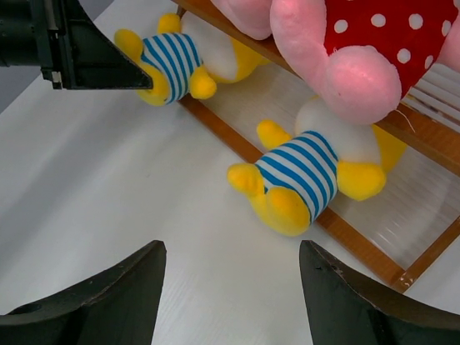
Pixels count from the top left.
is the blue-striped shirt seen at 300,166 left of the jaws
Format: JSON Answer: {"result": false}
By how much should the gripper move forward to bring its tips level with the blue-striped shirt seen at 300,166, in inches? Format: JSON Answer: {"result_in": 5.0}
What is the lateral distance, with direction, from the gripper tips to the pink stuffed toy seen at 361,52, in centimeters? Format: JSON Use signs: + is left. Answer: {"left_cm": -6.5}
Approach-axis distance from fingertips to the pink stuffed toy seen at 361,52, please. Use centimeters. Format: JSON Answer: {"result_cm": 8.1}
